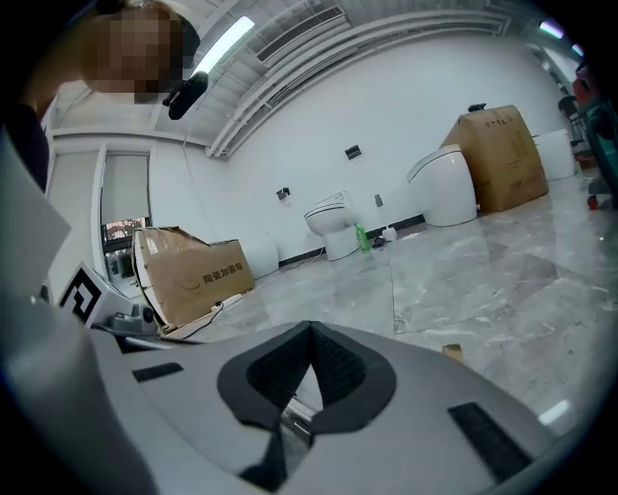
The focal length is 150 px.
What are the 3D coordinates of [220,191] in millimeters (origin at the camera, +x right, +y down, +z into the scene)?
(-1671, -1059, 2368)

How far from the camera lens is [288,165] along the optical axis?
2.019 metres

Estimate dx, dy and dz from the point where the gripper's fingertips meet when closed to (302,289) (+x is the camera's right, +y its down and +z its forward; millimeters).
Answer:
(-31, 149, 598)

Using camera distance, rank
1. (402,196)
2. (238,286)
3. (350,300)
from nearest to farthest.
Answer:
(350,300) → (238,286) → (402,196)

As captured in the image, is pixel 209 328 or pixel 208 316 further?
pixel 208 316

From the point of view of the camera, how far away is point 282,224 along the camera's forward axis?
227.1 centimetres

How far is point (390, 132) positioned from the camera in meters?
1.320

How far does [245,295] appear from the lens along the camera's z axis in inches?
40.76

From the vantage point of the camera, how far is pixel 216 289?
0.929 meters

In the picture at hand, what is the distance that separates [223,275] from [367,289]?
1.023 m

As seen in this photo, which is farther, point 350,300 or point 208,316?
point 208,316

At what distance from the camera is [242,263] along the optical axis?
120.6 centimetres

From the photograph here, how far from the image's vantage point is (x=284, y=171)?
2.065 meters

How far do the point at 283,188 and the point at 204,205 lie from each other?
136.5cm

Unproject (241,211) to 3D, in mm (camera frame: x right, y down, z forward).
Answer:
(-1343, -735, 2659)

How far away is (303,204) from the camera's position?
204.2 cm

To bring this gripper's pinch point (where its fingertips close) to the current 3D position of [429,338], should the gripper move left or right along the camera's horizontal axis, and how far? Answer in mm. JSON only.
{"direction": "right", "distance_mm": 193}

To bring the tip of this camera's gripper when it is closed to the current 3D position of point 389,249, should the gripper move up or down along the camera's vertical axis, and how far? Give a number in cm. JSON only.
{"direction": "up", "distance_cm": 4.6}

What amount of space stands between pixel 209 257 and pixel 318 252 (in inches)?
55.64

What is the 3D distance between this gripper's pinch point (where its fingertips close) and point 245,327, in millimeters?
478

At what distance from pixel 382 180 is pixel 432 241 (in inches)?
46.19

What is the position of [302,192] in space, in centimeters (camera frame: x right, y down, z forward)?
(-11.0, -80.0, 200.7)

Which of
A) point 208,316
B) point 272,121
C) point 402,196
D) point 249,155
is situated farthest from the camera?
point 249,155

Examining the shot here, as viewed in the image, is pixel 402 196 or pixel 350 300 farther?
pixel 402 196

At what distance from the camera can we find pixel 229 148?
2447mm

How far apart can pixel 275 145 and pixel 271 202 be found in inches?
37.23

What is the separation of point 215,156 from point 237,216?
4.437ft
